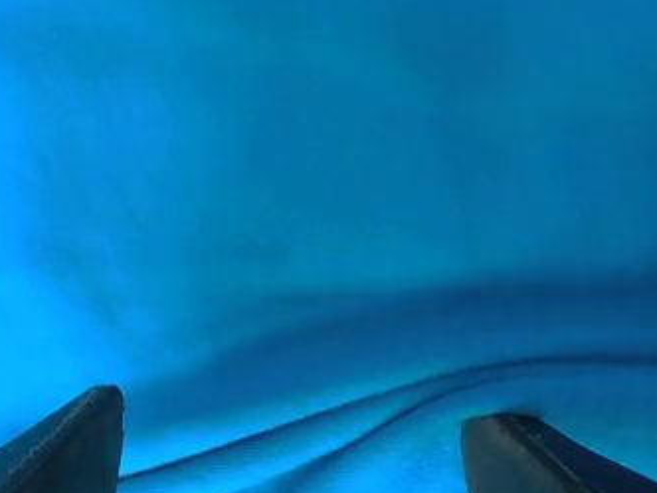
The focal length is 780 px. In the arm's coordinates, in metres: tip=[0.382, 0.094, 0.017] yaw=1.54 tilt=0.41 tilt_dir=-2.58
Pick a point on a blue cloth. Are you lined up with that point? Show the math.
Blue cloth: at (341, 139)
Where the gripper would land: (295, 392)
Error right in the picture ≈ 0.008 m
Error up in the picture ≈ 0.051 m
Picture right, in the arm's axes = (cos(yaw), sin(yaw)) = (cos(1.54), sin(1.54)) = (0.031, 1.000)
Picture up, in the arm's axes = (-sin(yaw), cos(yaw)) = (-1.000, 0.031)
Move = error right × picture right + error up × picture up = 0.008 × (0.031, 1.000) + 0.051 × (-1.000, 0.031) = (-0.051, 0.010) m
Target = tip + move = (0.382, 0.094) + (-0.051, 0.010) = (0.331, 0.104) m
Distance to move = √((-0.051)² + 0.010²) = 0.052 m
Lined up (within 0.02 m)? 0.052 ≥ 0.02, so no
